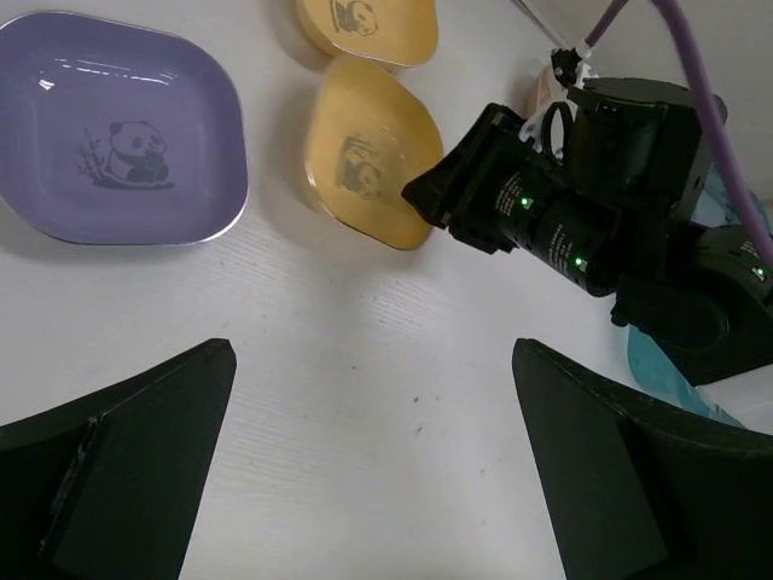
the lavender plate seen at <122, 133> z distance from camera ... 313mm.
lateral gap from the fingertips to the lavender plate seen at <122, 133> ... Left by 173mm.
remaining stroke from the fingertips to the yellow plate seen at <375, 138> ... 286mm.
